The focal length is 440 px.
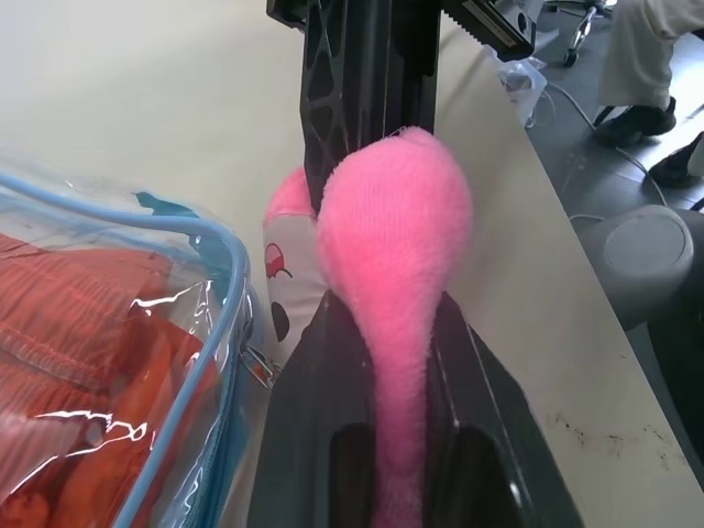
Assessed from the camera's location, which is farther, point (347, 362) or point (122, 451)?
point (122, 451)

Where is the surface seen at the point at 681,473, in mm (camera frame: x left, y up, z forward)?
(-106, -67, 137)

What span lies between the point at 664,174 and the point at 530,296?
1.257 metres

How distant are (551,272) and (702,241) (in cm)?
20.6

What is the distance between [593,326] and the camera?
0.169 meters

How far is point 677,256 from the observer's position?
0.999 ft

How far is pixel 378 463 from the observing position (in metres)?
0.064

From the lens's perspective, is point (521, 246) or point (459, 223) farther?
point (521, 246)

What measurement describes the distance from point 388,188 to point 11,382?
0.417 ft

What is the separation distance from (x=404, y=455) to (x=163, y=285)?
0.427 ft

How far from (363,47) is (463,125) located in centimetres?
16.6

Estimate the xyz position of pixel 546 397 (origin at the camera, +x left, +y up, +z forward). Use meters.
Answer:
(-0.069, -0.047, 0.152)

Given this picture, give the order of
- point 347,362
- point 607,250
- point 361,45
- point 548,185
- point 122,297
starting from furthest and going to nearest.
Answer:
1. point 607,250
2. point 548,185
3. point 122,297
4. point 361,45
5. point 347,362

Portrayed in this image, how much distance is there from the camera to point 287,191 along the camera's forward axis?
12.0 centimetres

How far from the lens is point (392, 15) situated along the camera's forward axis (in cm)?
9.7

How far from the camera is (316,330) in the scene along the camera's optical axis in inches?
2.65

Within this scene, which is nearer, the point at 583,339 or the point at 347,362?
the point at 347,362

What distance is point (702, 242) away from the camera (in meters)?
0.305

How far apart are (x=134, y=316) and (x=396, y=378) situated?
11.8 cm

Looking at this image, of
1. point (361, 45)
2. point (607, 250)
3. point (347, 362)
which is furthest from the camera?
point (607, 250)

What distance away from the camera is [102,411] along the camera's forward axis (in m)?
0.133

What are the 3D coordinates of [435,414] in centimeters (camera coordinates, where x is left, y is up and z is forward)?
(-1.2, -2.1, 6.1)

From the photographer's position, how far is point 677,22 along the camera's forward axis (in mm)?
928
